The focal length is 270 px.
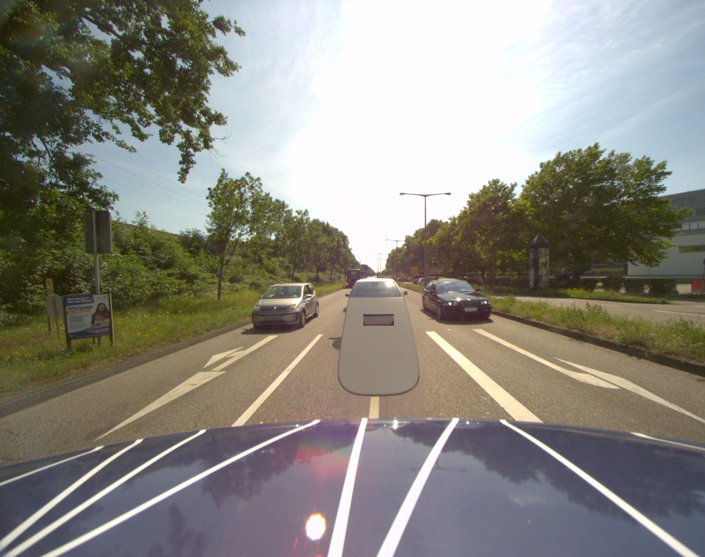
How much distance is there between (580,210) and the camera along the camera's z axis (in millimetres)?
28173

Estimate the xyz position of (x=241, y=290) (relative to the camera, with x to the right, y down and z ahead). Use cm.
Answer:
(-872, 93, 2168)

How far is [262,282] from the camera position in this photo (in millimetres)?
26973

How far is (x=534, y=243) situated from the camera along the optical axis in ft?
74.9

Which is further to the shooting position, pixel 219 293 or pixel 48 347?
pixel 219 293

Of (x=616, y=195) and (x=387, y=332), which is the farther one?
(x=616, y=195)

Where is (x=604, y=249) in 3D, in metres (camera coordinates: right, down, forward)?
(24.38, -2.75, 24.88)

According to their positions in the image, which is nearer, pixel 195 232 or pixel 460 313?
pixel 460 313

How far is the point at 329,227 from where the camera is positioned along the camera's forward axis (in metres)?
43.0

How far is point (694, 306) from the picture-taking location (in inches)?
560

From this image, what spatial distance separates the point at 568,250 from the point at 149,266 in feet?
116

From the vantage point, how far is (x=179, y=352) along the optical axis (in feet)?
21.2

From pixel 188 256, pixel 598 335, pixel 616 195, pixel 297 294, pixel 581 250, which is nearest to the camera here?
pixel 598 335

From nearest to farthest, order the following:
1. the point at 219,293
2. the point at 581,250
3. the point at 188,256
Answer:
the point at 219,293 < the point at 188,256 < the point at 581,250

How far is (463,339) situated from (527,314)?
10.7 ft

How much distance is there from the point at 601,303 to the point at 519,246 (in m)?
13.7

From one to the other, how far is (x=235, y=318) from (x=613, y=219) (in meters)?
33.2

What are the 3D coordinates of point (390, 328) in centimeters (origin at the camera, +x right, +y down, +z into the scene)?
(95, 123, 650)

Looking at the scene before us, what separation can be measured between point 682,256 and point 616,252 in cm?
6254

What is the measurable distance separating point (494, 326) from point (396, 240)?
54.4 metres

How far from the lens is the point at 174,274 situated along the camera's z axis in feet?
59.2

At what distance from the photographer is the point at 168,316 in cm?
1136

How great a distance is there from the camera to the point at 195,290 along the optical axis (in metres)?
17.0
